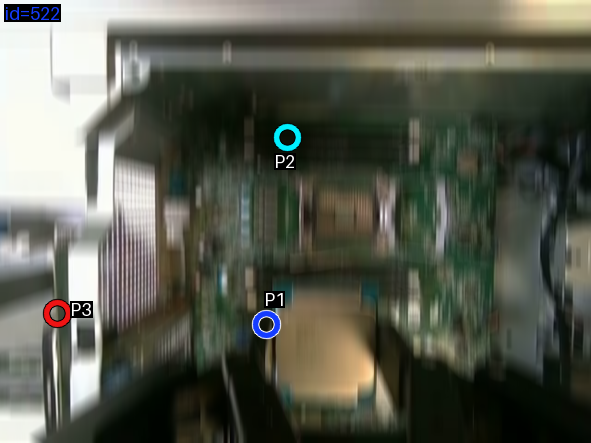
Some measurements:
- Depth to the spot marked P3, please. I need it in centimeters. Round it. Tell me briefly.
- Relative to the camera, the spot marked P3 sits at a depth of 29 cm.
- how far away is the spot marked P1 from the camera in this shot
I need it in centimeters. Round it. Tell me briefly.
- From the viewpoint of this photo, the spot marked P1 is 13 cm away.
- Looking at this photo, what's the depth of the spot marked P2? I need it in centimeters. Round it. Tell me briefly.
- The spot marked P2 appears at a camera distance of 34 cm.
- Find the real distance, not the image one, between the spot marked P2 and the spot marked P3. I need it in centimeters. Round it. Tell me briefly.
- Going straight from the spot marked P2 to the spot marked P3 covers 24 cm.
